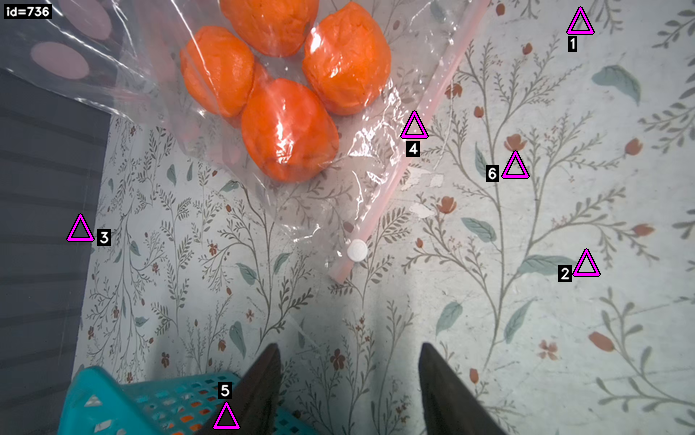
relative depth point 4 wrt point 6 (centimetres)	3.2
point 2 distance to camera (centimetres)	14.1
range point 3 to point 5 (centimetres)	56.2
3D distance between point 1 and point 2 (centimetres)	14.3
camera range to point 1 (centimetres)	15.5
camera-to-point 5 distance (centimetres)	6.2
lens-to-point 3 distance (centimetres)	42.1
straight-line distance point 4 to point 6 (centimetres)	7.5
